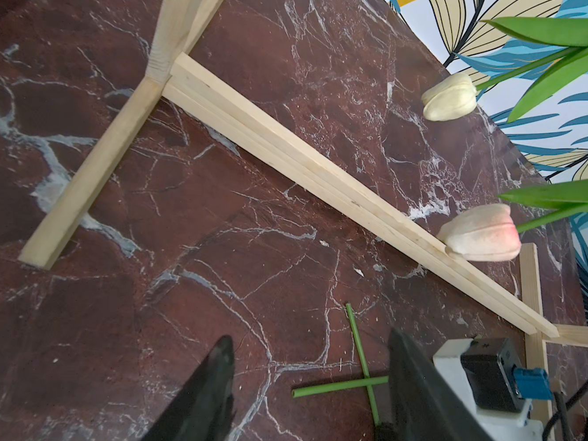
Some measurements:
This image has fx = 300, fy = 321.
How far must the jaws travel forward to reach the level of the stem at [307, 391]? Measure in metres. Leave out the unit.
0.078
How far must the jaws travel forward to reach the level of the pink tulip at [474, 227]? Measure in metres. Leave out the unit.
0.131
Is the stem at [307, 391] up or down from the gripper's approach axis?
down
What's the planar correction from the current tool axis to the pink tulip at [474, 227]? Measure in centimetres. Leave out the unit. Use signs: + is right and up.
(+12.8, -5.1)
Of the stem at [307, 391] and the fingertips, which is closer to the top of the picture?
the fingertips
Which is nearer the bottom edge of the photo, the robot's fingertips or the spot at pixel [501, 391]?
the spot at pixel [501, 391]
